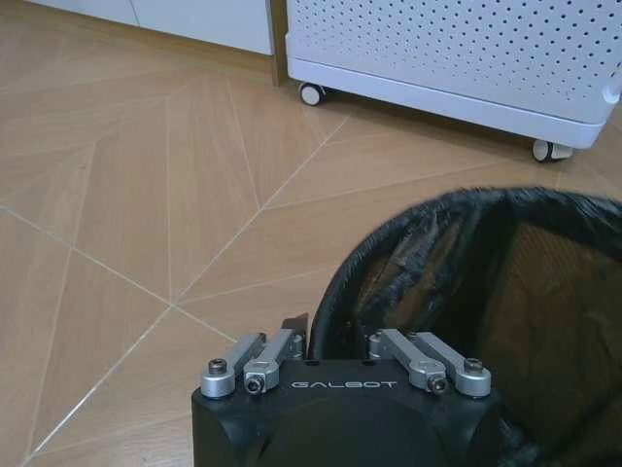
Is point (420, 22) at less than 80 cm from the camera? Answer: Yes.
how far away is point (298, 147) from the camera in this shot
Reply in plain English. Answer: Looks like 71.0 cm.
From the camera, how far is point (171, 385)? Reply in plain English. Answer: The depth is 42.2 cm.
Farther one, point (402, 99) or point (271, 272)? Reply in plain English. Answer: Point (402, 99) is the farther one.
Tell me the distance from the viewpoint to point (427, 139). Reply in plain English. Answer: About 71.7 cm.
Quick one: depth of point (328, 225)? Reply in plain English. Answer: The depth is 57.9 cm.
